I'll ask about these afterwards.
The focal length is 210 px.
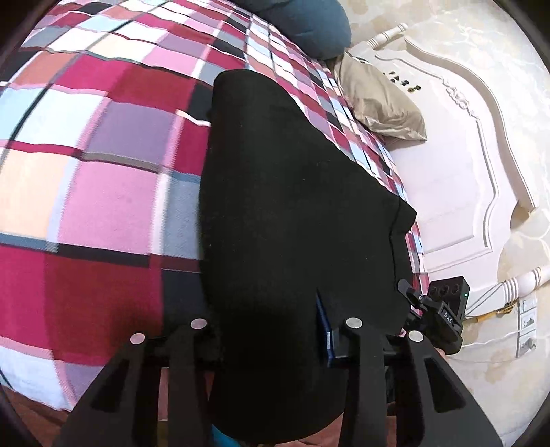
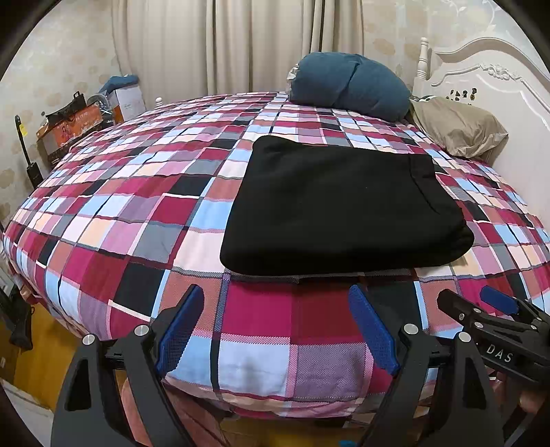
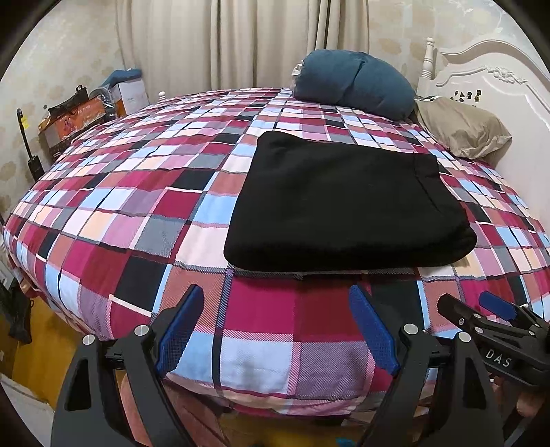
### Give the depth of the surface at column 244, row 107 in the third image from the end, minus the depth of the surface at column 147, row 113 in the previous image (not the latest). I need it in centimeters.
-81.8

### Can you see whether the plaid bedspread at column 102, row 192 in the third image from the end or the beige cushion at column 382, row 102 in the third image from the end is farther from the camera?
beige cushion

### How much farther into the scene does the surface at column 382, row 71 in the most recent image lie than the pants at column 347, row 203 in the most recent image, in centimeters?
41.3

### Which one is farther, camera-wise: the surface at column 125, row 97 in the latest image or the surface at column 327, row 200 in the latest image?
surface at column 125, row 97 in the latest image

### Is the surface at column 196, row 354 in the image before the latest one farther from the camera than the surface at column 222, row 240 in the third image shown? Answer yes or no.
No.

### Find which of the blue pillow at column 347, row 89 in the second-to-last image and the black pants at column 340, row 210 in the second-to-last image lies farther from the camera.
blue pillow

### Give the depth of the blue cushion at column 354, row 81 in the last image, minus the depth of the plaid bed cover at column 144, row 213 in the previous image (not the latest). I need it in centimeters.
38.9

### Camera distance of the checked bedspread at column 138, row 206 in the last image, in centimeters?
27.2

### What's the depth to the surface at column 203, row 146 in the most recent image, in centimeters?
42.1

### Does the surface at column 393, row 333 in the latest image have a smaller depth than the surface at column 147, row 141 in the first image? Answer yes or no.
Yes.

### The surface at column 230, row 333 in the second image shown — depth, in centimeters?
17.2

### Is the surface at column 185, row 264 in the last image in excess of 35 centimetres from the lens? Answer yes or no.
No.

